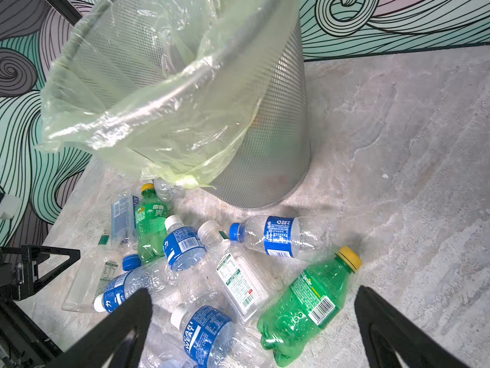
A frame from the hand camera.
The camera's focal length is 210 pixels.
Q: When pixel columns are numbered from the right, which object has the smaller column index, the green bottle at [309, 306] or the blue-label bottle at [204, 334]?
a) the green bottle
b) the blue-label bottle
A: a
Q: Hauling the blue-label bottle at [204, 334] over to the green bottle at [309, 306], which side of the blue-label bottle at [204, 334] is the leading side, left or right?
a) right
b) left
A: a
